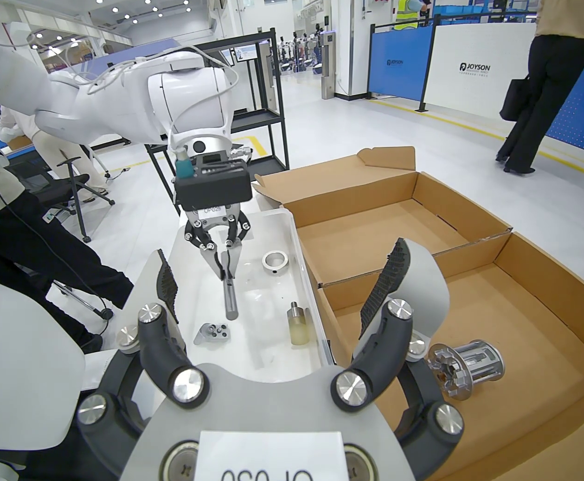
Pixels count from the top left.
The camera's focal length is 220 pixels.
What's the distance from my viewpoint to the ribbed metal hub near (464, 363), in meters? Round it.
0.22 meters.
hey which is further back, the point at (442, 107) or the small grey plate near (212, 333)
The point at (442, 107).
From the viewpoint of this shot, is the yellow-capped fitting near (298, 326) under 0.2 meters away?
No.
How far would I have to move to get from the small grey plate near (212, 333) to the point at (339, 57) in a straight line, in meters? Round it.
4.98 meters.
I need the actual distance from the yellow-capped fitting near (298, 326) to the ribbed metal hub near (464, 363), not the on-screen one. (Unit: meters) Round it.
0.19 meters.
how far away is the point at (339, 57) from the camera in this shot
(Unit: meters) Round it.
3.86 meters.
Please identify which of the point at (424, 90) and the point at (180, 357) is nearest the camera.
The point at (180, 357).
